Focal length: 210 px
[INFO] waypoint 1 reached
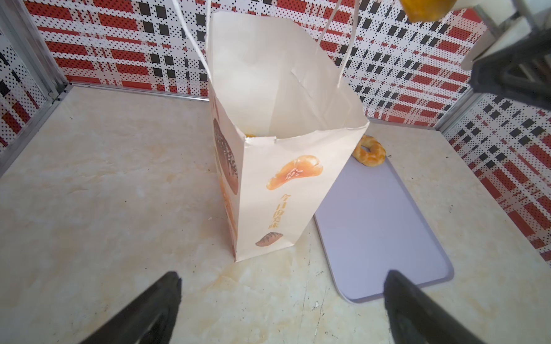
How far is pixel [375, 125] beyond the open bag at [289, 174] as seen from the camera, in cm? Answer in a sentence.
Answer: The gap is 47.8 cm.
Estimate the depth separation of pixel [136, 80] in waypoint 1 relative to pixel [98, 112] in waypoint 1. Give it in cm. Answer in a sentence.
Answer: The gap is 8.5 cm.
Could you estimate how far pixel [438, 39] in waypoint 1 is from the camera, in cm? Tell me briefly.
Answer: 55.2 cm.
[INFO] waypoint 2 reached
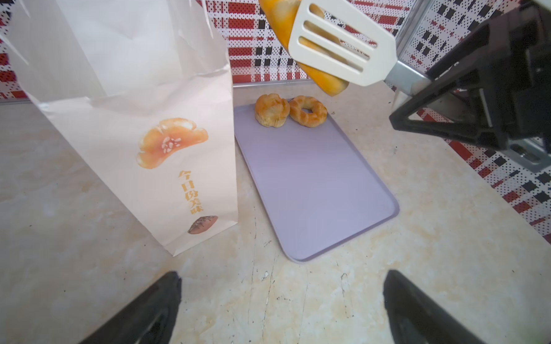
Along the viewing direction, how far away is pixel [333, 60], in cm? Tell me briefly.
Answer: About 17.1 cm.
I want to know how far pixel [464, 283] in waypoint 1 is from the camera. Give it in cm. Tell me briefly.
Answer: Around 41.1 cm.
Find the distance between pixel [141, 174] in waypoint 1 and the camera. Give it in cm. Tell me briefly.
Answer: 40.2 cm, roughly.
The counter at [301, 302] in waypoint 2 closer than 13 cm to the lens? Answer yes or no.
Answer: No
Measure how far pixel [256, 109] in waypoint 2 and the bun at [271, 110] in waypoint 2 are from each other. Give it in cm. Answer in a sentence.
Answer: That's roughly 4.2 cm.
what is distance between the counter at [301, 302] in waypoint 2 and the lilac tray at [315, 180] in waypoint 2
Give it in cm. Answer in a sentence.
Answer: I get 21.3 cm.
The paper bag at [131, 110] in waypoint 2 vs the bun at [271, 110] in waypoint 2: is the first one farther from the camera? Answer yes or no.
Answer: No
